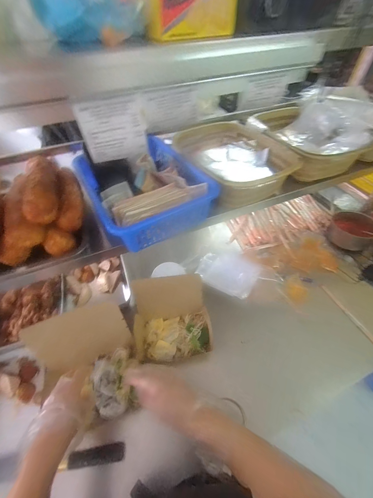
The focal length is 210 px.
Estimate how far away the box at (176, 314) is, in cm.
58.1
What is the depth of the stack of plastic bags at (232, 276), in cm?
72.0
